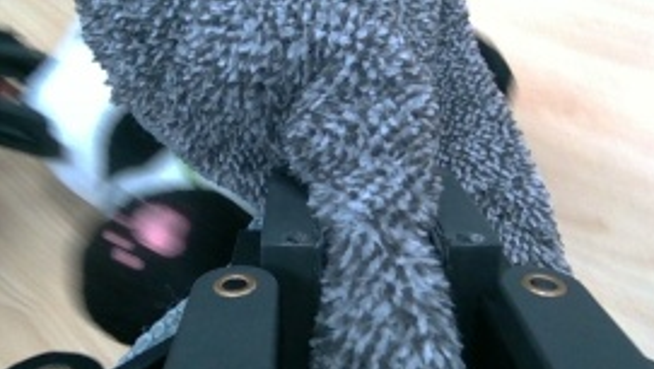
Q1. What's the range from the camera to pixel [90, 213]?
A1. 12.3in or so.

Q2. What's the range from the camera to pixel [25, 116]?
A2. 9.5in or so.

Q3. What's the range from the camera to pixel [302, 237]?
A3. 3.0in or so.

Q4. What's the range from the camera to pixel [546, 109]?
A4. 11.7in or so.

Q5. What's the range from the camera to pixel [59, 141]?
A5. 9.7in or so.

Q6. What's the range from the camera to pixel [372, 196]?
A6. 3.1in or so.

